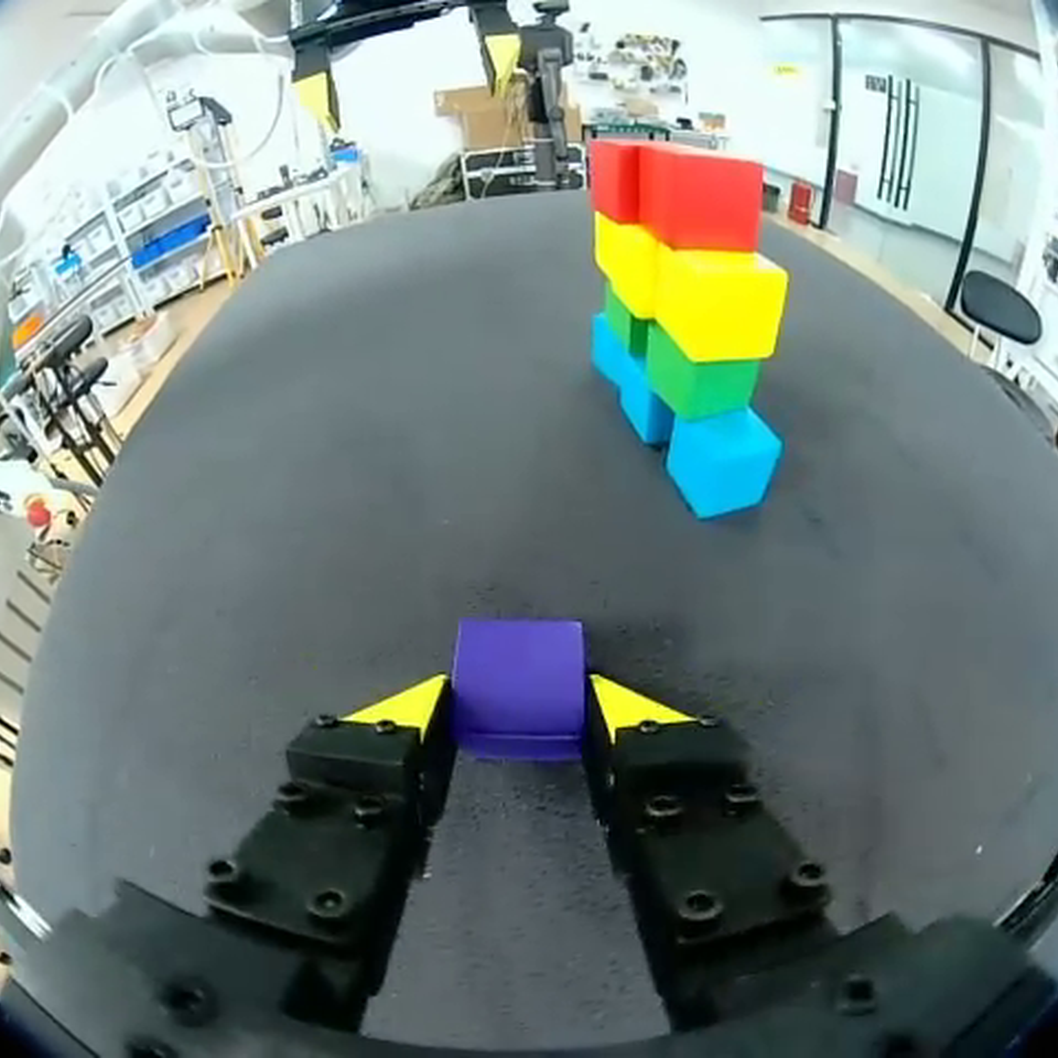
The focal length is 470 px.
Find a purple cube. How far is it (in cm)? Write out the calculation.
Position in the image: (516, 671)
Endpoints: (452, 689), (583, 689)
Apparent size = 583 − 452 = 131 px
True size ≈ 2.7 cm
Distance from the camera = focal length × true size ÷ apparent size = 470 × 2.7 ÷ 131 = 9.7 cm
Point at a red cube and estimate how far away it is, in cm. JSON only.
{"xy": [699, 197], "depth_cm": 10.2}
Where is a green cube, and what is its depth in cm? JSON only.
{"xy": [699, 391], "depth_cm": 14.3}
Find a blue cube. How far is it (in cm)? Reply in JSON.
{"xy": [724, 457], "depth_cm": 14.3}
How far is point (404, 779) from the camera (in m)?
0.06
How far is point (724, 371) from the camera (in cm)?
13.8
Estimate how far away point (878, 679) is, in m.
0.12
